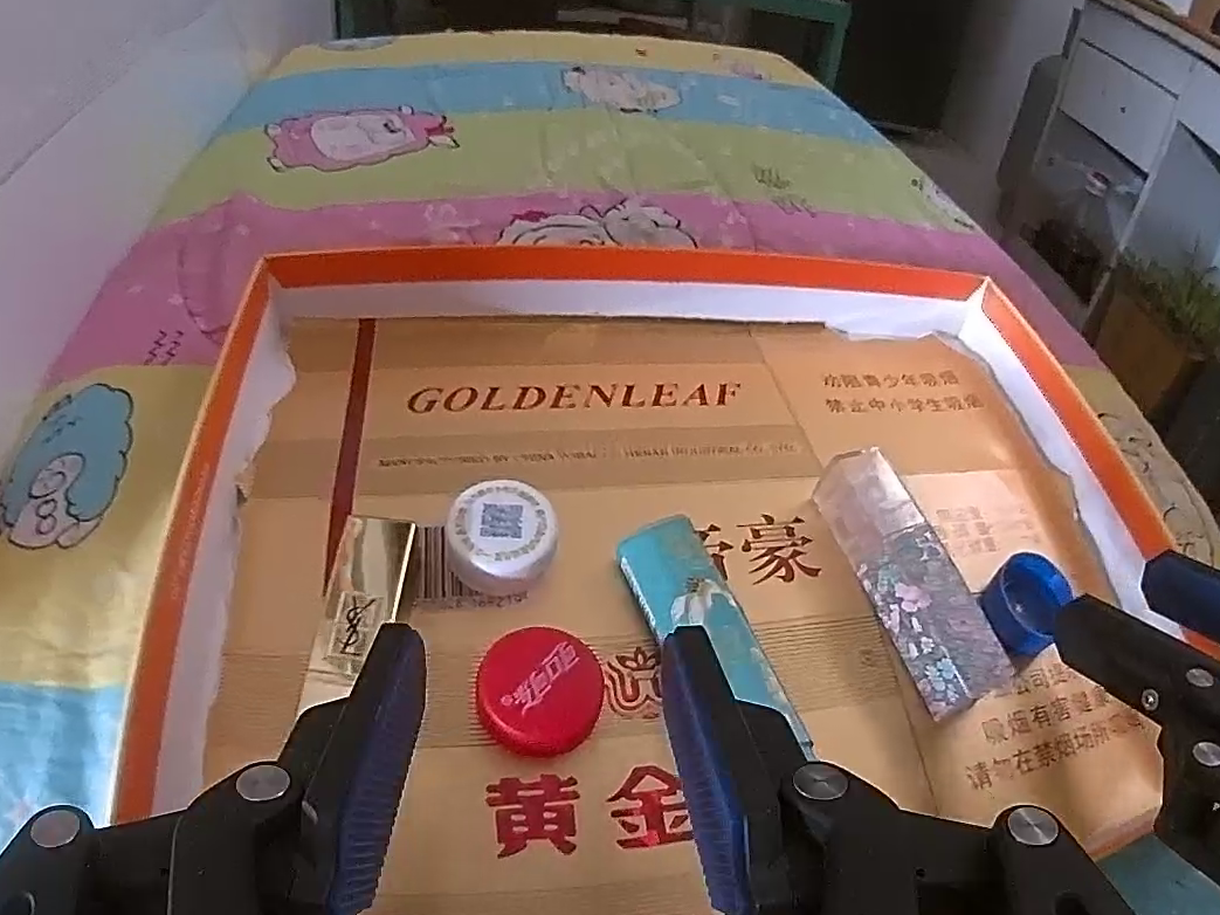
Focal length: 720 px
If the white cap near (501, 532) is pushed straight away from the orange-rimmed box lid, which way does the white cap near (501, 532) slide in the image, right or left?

right

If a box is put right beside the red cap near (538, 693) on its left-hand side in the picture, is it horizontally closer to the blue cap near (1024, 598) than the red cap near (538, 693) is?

no

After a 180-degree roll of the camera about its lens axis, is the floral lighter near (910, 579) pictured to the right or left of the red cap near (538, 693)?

left

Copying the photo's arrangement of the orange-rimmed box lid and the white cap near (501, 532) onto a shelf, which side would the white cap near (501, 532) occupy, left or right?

right

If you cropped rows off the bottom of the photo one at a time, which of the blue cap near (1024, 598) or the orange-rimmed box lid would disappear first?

the blue cap

